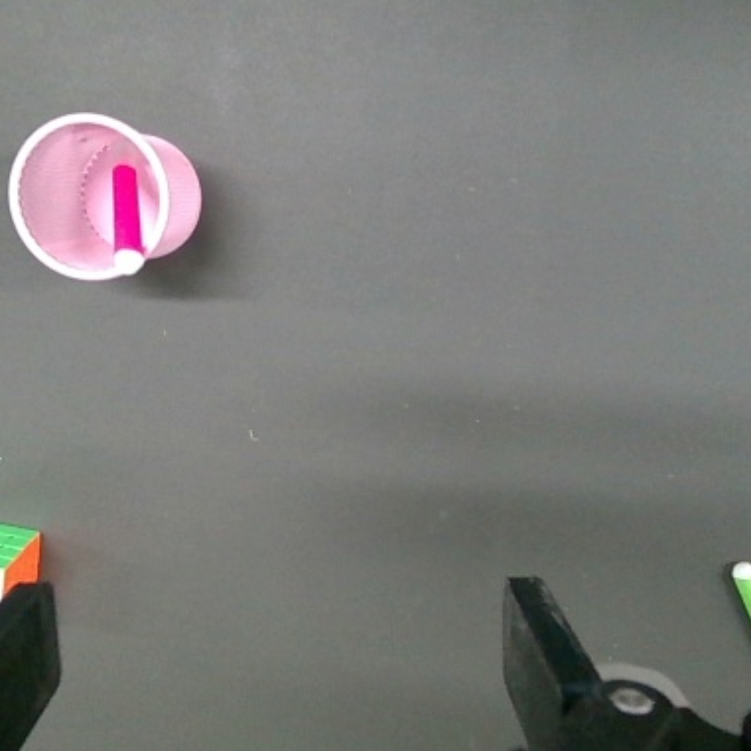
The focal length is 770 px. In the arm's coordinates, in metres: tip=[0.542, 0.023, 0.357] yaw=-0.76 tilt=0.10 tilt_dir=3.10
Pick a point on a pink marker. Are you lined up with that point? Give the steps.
Pink marker: at (131, 255)
Spot straight below the gripper: (355, 351)
Gap right in the image ≈ -0.113 m
Gap up in the image ≈ 0.072 m
Image right, in the arm's axes = (cos(yaw), sin(yaw)) = (cos(-0.76), sin(-0.76)) = (0.725, -0.689)
Image up, in the arm's axes = (-sin(yaw), cos(yaw)) = (0.689, 0.725)
Move = gap right * image right + gap up * image up = -0.113 * (0.725, -0.689) + 0.072 * (0.689, 0.725) = (-0.032, 0.130) m
Target = tip + move = (0.542, 0.023) + (-0.032, 0.130) = (0.510, 0.153) m
Length of the move = sqrt((-0.032)^2 + 0.130^2) = 0.134 m
Lined up (within 0.02 m)? 0.134 >= 0.02, so no
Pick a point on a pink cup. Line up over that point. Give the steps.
Pink cup: at (64, 164)
Spot straight below the gripper: (355, 351)
Gap right in the image ≈ -0.172 m
Gap up in the image ≈ 0.126 m
Image right, in the arm's axes = (cos(yaw), sin(yaw)) = (cos(-0.76), sin(-0.76)) = (0.725, -0.689)
Image up, in the arm's axes = (-sin(yaw), cos(yaw)) = (0.689, 0.725)
Move = gap right * image right + gap up * image up = -0.172 * (0.725, -0.689) + 0.126 * (0.689, 0.725) = (-0.038, 0.210) m
Target = tip + move = (0.542, 0.023) + (-0.038, 0.210) = (0.504, 0.233) m
Length of the move = sqrt((-0.038)^2 + 0.210^2) = 0.213 m
Lined up to begin with (within 0.02 m)? 0.213 >= 0.02, so no
